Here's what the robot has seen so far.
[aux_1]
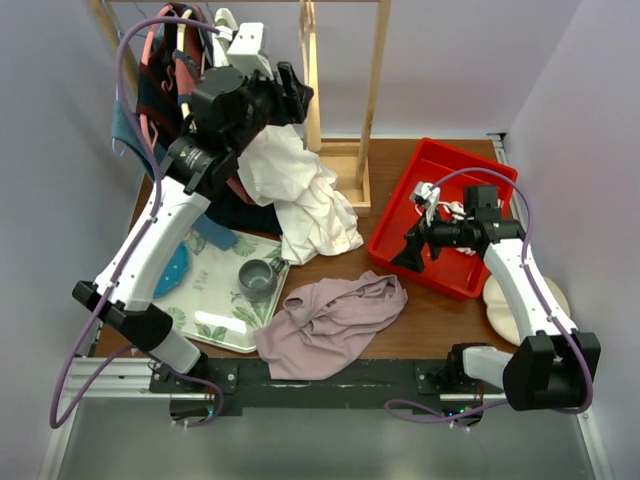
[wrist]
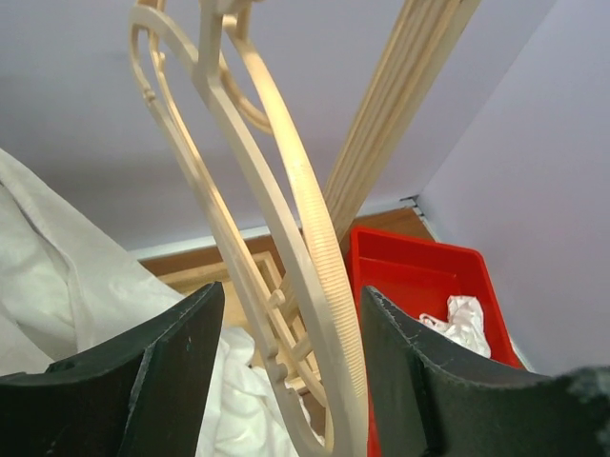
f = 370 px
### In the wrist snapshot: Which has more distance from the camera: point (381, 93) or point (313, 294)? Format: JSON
{"result": "point (381, 93)"}

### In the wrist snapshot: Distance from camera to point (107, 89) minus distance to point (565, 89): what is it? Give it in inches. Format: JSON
{"result_in": -7.7}

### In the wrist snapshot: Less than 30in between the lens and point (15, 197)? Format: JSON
{"result": true}

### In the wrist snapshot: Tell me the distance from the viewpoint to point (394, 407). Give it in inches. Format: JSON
{"result_in": 3.6}

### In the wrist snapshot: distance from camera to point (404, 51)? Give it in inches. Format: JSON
{"result_in": 10.3}

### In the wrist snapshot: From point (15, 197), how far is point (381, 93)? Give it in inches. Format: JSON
{"result_in": 12.7}

